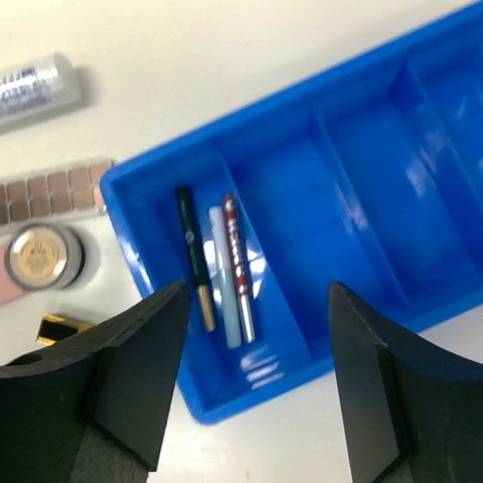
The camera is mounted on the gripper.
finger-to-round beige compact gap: 281 mm.
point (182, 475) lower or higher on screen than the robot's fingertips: Lower.
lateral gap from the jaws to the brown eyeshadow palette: Left 195 mm.
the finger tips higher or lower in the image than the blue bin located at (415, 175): Lower.
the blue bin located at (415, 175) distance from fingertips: 258 mm.
